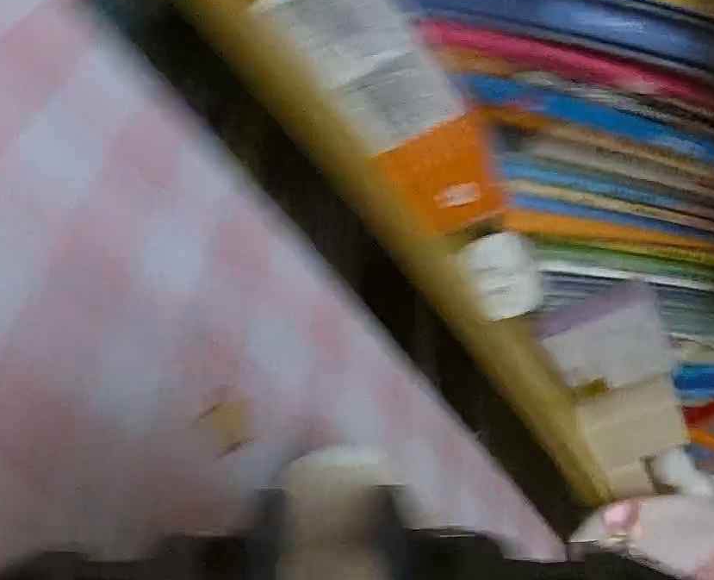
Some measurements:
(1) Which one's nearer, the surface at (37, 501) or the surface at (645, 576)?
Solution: The surface at (645, 576).
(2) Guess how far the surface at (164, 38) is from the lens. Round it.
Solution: 0.24 m.
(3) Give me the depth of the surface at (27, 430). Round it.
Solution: 0.12 m.
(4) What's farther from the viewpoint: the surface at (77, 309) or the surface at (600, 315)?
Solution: The surface at (600, 315).
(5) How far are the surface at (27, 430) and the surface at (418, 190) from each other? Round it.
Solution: 0.21 m.
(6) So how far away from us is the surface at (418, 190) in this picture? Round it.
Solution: 0.30 m.
